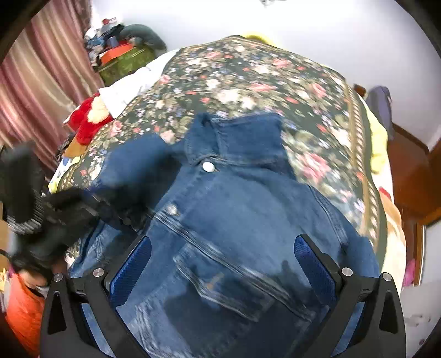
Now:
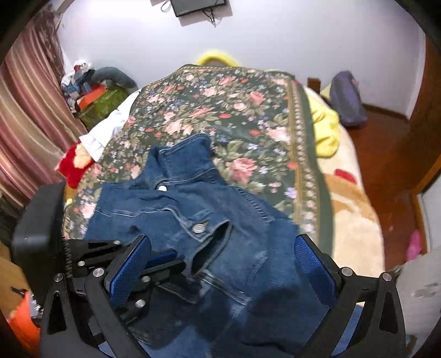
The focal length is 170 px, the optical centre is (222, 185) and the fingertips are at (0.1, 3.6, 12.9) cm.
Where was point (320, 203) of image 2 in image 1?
[379, 222]
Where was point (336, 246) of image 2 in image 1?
[385, 265]
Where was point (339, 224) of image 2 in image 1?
[390, 245]
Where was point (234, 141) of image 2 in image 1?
[305, 132]
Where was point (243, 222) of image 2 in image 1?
[316, 229]
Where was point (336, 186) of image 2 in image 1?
[386, 206]
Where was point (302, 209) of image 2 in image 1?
[368, 226]
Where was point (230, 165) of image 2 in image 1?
[300, 158]
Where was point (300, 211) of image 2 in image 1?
[366, 227]
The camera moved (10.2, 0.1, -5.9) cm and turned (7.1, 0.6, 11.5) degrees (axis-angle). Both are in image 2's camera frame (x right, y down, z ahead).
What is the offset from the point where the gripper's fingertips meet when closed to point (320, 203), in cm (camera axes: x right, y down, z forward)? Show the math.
Match in image 1: (379, 222)
Lens distortion: too large to triangulate
Depth by eye: about 22.8 cm
Right of the camera: about 15.0 cm
Down from the camera: about 2.9 cm
From the fingertips = (right, down, depth) - fingertips = (15.0, 2.9, 22.8) - (0.1, 3.6, 12.9) = (14.9, -0.7, 9.9) cm
Is that point where the fingertips would close? no
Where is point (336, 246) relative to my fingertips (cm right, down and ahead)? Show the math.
Match in image 1: (385, 265)
Lens distortion: too large to triangulate
Depth by eye: about 18.9 cm
Right of the camera: about 16.2 cm
Down from the camera: about 8.6 cm
From the fingertips = (right, down, depth) - fingertips = (16.2, 8.6, 18.9) - (0.1, 3.6, 12.9) = (16.1, 5.0, 6.0) cm
Is that point where the fingertips would close? no
